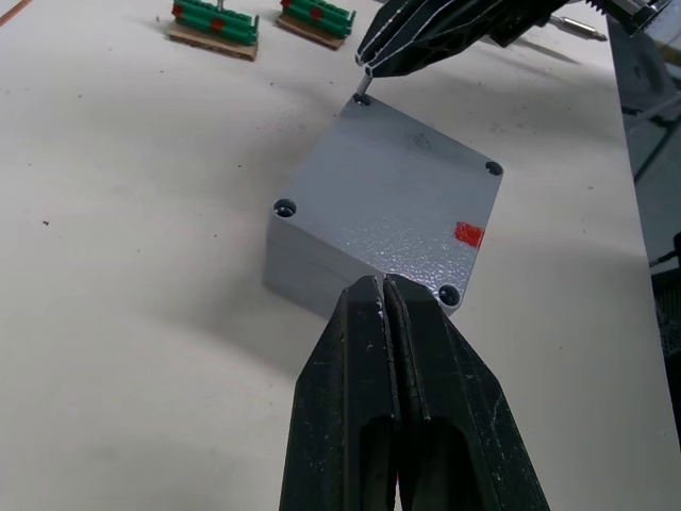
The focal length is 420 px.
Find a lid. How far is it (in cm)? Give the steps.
Position in the image: (399, 196)
Endpoints: (310, 153), (481, 238)
Apparent span = sqrt((481 - 310)^2 + (238 - 153)^2) = 191 px
Physical span ≈ 7.0 cm
Depth = focal length * physical span / apparent span = 420 * 7.0 / 191 = 15.4 cm
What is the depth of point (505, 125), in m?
0.28
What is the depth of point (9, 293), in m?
0.16
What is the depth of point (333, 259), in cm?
14.3
